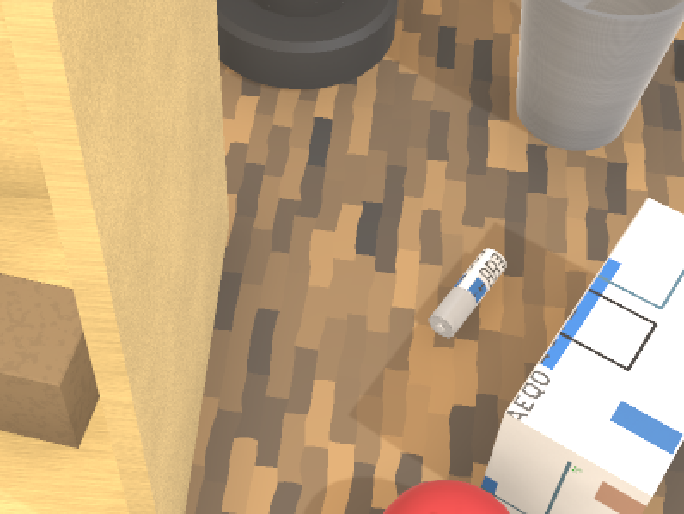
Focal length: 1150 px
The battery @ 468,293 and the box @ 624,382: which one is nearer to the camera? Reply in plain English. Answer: Looking at the battery @ 468,293 and the box @ 624,382, the camera sits closer to the box.
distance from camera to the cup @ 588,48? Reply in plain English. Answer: Measured from the camera, the cup @ 588,48 is 21.9 inches away.
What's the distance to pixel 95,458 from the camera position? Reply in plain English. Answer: Measured from the camera, pixel 95,458 is 19.3 inches away.
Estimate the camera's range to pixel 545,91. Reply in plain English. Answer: In this image, the depth of pixel 545,91 is roughly 23.5 inches.
